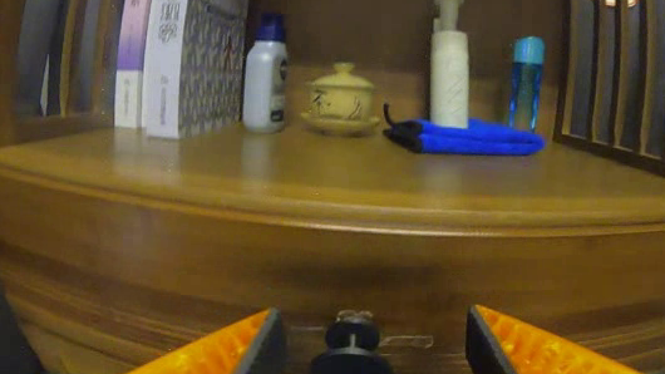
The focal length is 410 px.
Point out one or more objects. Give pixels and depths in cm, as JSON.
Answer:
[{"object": "closed drawer", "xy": [161, 275], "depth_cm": 20.5}, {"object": "blue bottle", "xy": [525, 82], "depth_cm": 40.6}, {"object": "folded blue cloth", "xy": [468, 138], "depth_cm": 35.3}, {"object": "small lidded pot", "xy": [341, 99], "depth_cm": 39.7}, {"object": "pump bottle", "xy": [449, 62], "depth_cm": 41.5}, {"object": "blue cap", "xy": [274, 29], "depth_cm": 37.9}]

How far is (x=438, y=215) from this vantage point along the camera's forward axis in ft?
0.624

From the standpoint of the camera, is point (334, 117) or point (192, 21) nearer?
point (192, 21)

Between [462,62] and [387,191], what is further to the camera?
[462,62]

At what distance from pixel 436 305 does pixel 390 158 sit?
0.154 meters

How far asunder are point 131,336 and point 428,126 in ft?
1.003

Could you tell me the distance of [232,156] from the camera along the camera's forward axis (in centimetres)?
28.8

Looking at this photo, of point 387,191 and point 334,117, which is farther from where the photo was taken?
point 334,117

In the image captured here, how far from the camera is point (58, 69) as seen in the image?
0.287 metres

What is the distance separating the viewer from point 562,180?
264 millimetres

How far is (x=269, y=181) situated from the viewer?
0.750 feet

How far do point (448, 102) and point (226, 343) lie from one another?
378 millimetres

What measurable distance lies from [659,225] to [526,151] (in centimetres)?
19.3

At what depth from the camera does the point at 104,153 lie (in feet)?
0.859

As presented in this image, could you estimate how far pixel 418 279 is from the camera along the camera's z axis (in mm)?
193

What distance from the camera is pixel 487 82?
1.637 ft

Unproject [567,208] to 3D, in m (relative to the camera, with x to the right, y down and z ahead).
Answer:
(0.123, 0.017, 0.192)

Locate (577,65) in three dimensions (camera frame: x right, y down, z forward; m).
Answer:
(0.320, -0.175, 0.446)
